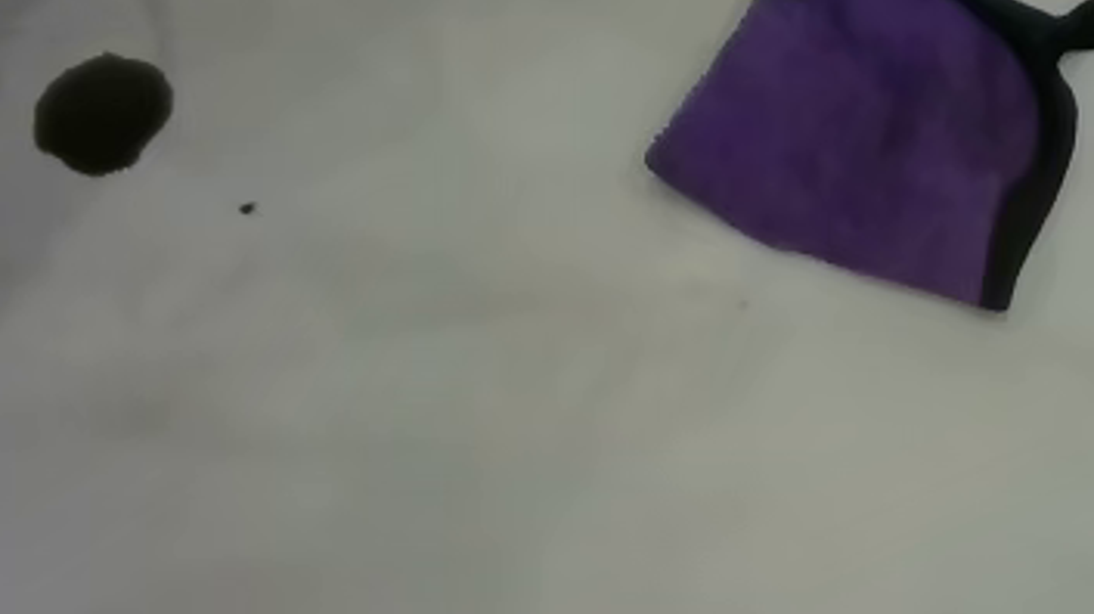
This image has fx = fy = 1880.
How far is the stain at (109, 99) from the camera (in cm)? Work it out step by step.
Actual size: about 4.1 cm
Endpoints: (63, 162), (137, 63)
Size in pixels = sqrt((137 - 63)^2 + (162 - 63)^2) = 124 px
Depth = focal length * actual size / size in pixels = 1880 * 4.1 / 124 = 62.2 cm
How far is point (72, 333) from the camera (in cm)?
54.8
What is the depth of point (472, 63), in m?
0.602
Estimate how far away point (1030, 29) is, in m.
0.604
